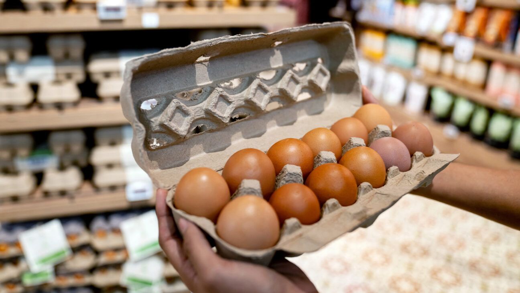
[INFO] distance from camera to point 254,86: 18 inches
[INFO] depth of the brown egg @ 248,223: 14 inches
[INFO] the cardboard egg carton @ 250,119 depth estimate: 18 inches
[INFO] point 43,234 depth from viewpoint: 25 inches
